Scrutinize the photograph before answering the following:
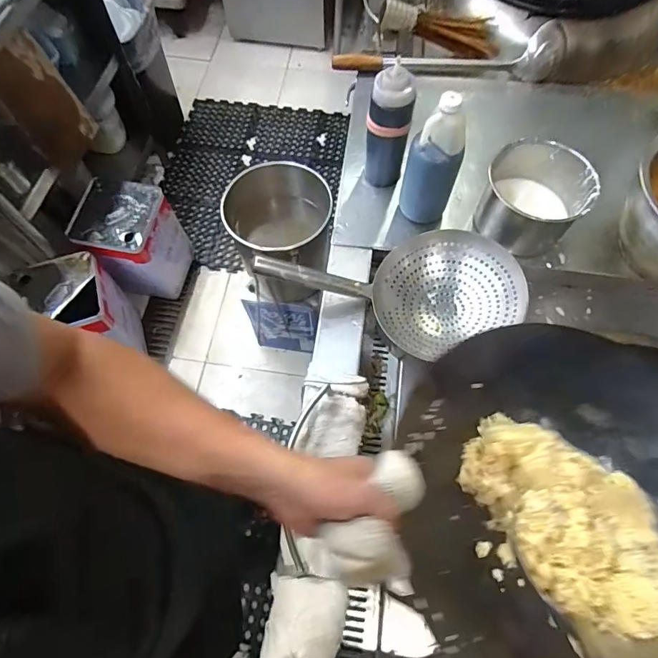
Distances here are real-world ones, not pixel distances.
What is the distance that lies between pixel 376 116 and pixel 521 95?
1.473 feet

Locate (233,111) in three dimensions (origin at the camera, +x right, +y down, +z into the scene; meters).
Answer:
(-0.467, -1.064, 2.034)

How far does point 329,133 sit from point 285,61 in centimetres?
57.6

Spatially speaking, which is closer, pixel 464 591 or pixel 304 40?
pixel 464 591

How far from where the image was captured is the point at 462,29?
39.54 inches

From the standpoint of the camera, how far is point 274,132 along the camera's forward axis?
196.4cm

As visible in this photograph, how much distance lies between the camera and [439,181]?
70.0cm

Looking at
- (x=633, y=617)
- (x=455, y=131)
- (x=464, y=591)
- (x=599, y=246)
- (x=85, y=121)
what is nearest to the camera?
(x=633, y=617)

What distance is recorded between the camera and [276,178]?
1.082 m

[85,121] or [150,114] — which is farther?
[150,114]

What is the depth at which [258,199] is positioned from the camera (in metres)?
1.135

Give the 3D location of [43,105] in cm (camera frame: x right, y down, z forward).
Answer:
(-81.5, -63.8, 119.3)

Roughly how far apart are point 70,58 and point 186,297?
865 mm

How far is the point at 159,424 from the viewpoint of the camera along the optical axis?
0.352m

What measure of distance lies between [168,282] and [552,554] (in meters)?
1.490

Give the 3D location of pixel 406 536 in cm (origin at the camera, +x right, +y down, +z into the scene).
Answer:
(10.3, 27.9, 55.2)

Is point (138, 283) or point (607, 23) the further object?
point (138, 283)

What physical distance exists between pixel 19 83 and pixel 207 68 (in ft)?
4.378

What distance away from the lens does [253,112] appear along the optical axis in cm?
202.1

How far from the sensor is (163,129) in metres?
1.772

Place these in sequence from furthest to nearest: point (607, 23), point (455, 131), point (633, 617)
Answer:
point (607, 23) > point (455, 131) > point (633, 617)

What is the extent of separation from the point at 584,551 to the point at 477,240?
49.5 centimetres

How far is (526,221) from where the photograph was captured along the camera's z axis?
2.222 feet
